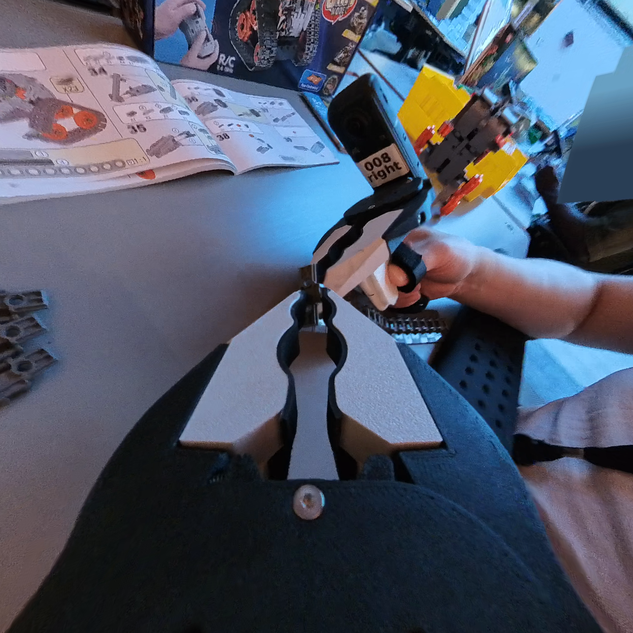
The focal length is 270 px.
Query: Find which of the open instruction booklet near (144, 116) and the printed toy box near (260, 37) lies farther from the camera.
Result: printed toy box
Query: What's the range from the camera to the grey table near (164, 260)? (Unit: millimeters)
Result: 186
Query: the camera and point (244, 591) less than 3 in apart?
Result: yes
